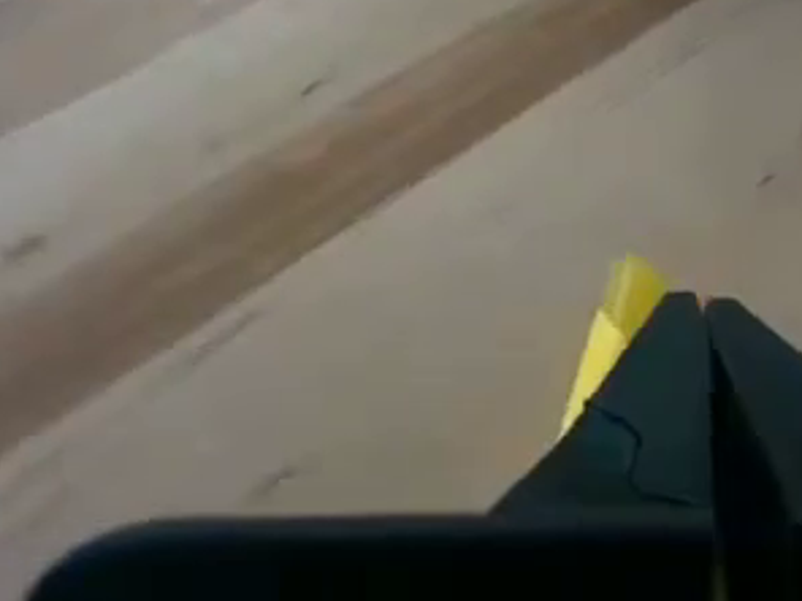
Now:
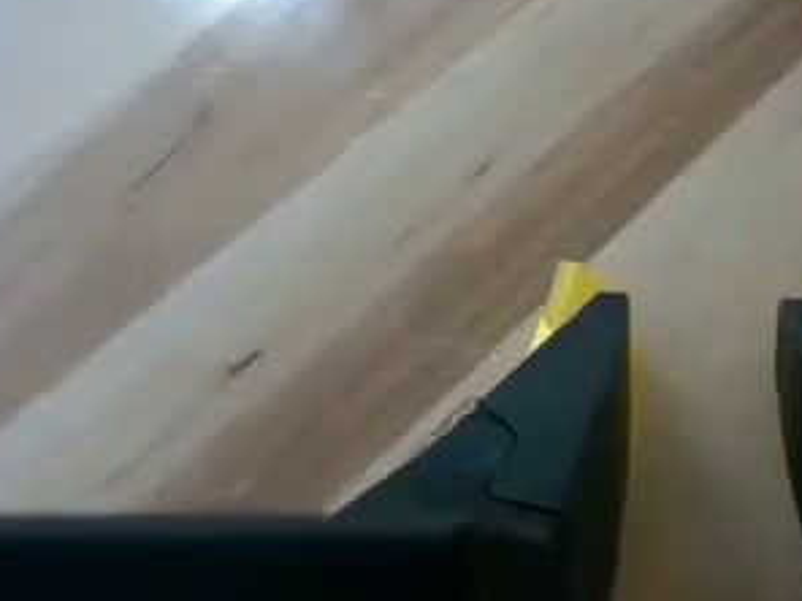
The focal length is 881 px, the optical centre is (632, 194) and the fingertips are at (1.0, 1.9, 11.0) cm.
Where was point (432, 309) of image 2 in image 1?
[233, 219]
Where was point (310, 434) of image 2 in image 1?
[82, 328]
